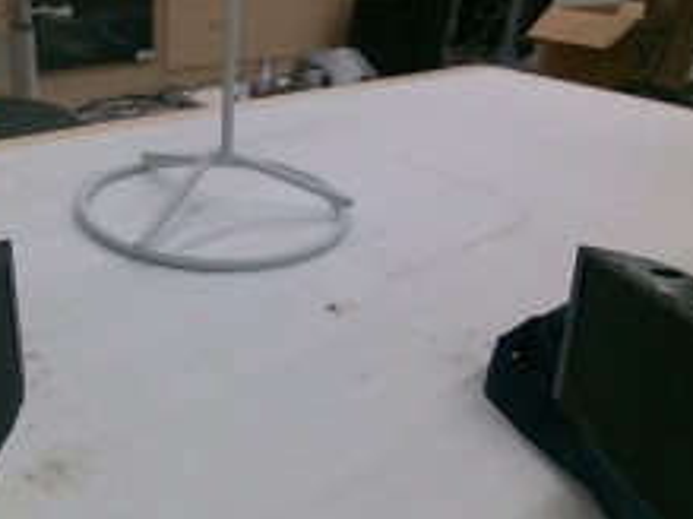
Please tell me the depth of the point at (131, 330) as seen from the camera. Depth: 9.5 inches.
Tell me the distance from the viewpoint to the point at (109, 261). Maybe 11.1 inches.
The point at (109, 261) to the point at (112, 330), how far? roughly 2.1 inches
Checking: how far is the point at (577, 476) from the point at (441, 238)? approx 6.2 inches
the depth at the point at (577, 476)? I'd say 8.2 inches.
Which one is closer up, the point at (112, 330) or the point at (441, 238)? I'd say the point at (112, 330).
